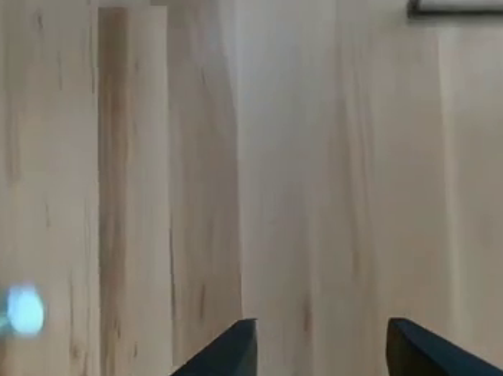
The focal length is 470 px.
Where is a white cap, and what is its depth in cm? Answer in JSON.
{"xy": [25, 302], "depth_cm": 26.6}
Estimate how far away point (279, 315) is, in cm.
29.1
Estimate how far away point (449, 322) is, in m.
0.297
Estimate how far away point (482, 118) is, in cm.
30.5
